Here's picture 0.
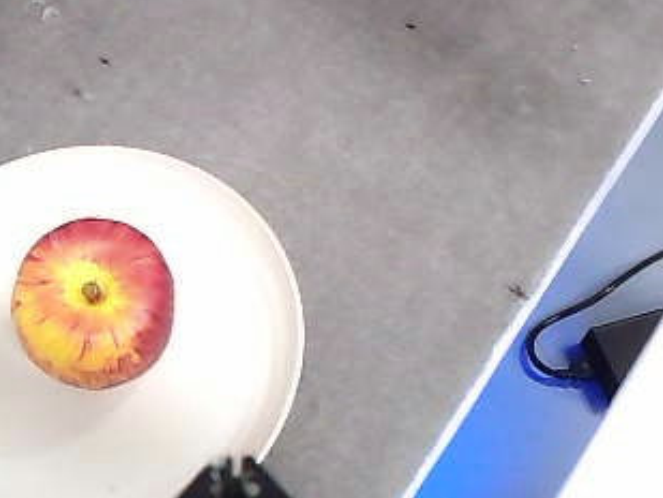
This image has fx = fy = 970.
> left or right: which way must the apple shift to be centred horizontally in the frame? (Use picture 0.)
Right.
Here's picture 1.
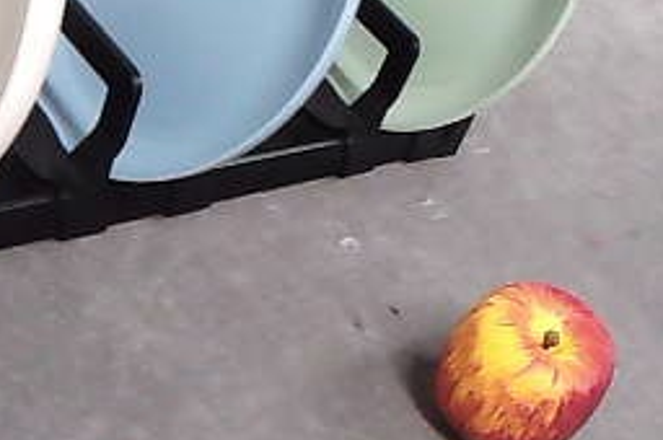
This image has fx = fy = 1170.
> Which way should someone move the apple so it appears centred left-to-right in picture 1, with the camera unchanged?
Left.
